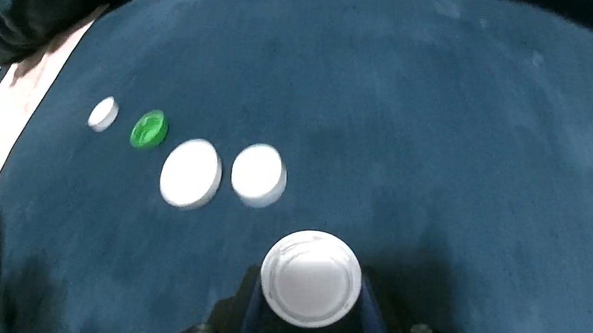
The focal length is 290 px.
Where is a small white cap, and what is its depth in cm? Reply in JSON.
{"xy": [309, 273], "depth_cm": 11.5}
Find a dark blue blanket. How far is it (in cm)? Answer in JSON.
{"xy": [491, 153], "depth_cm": 15.3}
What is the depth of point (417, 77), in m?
0.19
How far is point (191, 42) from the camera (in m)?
0.25
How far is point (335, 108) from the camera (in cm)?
18.2
